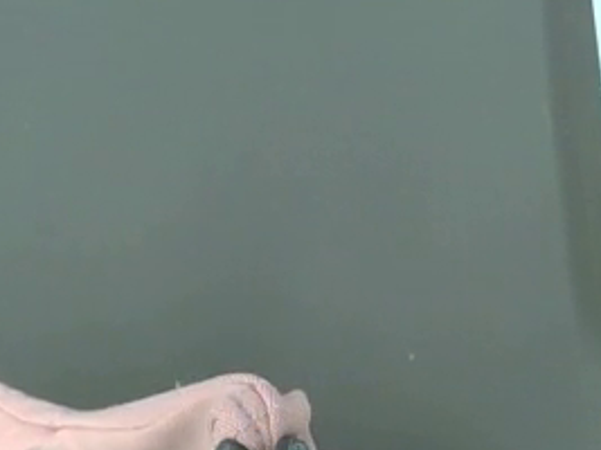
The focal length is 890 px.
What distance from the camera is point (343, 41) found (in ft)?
2.459

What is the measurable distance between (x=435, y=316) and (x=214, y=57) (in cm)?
30.1

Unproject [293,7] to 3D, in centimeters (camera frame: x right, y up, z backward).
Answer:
(-0.6, 18.2, -77.6)

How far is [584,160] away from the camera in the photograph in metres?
0.659

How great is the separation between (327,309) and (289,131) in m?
0.158

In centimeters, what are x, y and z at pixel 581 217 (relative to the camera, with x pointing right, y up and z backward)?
(20.1, 0.5, -63.8)

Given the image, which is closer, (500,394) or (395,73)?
(500,394)

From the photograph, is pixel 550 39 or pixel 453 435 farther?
pixel 550 39

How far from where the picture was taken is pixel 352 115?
713 mm

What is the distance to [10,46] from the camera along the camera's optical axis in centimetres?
81.4

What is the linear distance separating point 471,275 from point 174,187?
24.5 cm

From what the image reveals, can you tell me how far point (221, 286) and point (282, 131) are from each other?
5.49 inches

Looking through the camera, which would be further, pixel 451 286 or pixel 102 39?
pixel 102 39

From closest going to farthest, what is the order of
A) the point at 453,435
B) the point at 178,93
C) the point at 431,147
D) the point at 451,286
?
the point at 453,435 → the point at 451,286 → the point at 431,147 → the point at 178,93

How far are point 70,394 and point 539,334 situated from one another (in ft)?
1.118

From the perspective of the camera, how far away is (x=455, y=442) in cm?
57.8

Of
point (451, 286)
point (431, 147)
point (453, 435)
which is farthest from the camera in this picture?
point (431, 147)

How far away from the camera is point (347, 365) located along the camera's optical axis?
24.27 inches

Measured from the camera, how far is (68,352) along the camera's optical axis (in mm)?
660

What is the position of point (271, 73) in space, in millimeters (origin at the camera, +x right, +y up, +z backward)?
(-24, 123, -748)

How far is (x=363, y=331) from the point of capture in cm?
62.6

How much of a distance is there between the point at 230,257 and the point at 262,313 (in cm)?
5.4

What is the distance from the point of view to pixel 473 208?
25.86 inches
